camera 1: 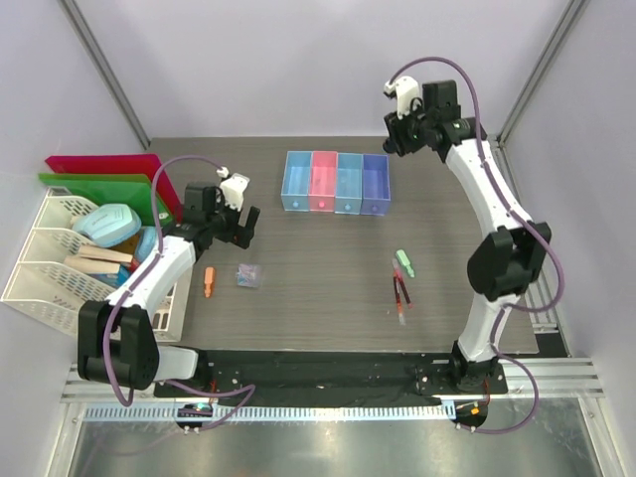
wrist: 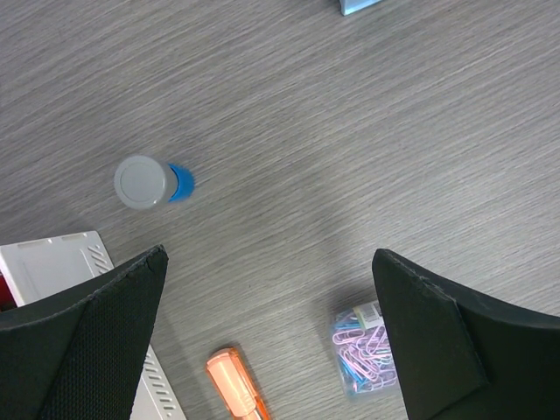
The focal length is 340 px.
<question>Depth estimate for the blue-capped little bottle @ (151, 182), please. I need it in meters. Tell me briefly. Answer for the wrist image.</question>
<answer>Around 0.200 m.</answer>
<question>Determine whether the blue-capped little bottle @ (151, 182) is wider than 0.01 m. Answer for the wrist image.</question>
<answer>Yes.</answer>
